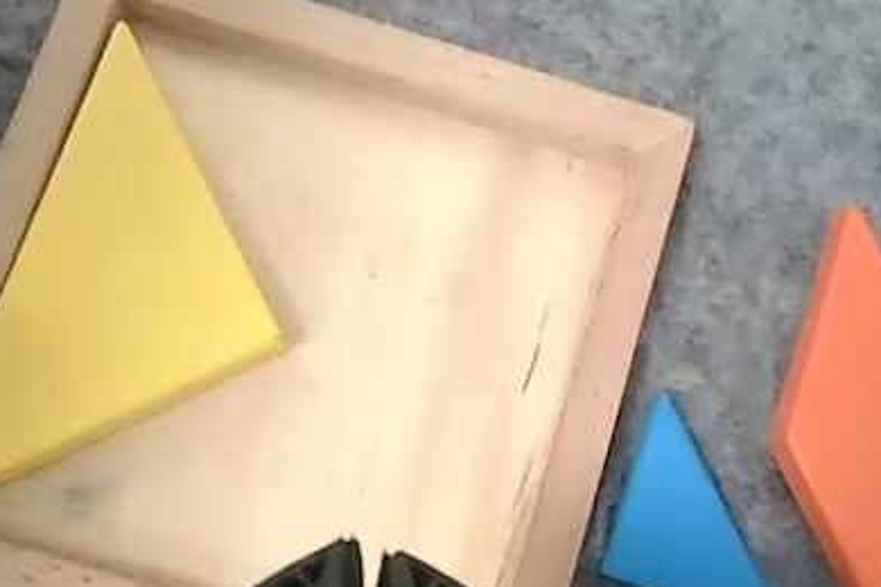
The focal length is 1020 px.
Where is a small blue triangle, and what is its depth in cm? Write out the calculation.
Position in the image: (676, 545)
Edge pixels: (606, 573), (727, 512)
Size in the image = √((727 − 606)² + (573 − 512)²) = 136 px
Real size ≈ 2.4 cm
Distance from the camera = focal length × real size / size in the image = 1020 × 2.4 / 136 = 18.0 cm
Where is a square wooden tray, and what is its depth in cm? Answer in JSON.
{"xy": [450, 213], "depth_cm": 19.4}
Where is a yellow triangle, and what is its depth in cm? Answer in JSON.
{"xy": [129, 303], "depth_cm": 17.9}
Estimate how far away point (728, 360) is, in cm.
19.2
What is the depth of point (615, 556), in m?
0.178
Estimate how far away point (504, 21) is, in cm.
20.4
